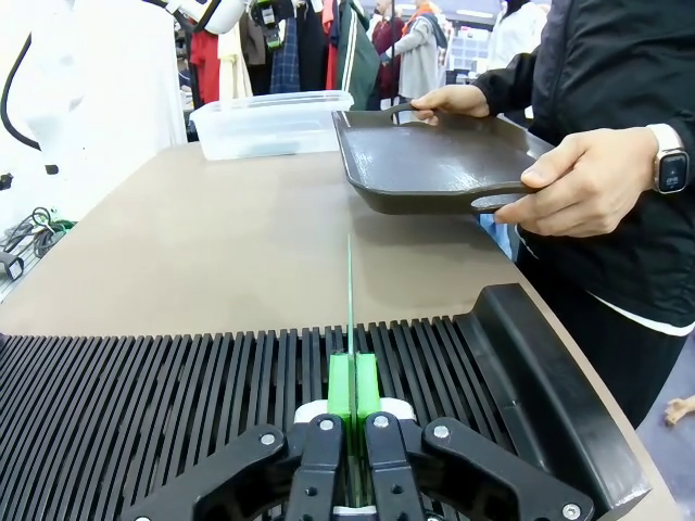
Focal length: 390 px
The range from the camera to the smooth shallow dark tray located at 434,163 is 17 in.
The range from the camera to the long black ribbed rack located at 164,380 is 9 in.
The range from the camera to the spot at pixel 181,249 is 17 in.
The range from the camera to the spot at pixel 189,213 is 20 in.
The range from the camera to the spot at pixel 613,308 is 14 in.
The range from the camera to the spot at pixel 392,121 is 23 in.
